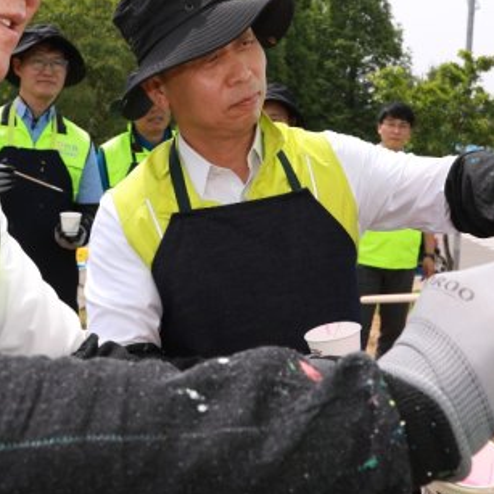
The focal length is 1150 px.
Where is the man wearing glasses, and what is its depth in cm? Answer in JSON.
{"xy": [41, 156], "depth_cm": 283.4}
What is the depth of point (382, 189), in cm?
153.9
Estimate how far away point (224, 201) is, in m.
1.50
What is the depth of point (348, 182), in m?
1.53
